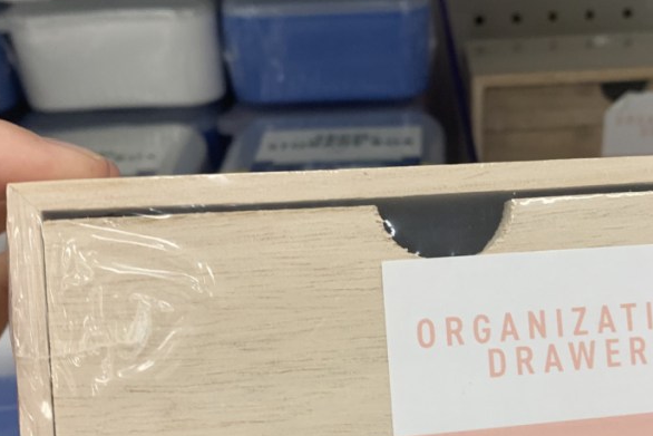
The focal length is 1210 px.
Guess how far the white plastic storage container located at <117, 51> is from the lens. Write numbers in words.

Sixty-two centimetres.

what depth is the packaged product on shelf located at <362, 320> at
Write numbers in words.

Thirty-three centimetres.

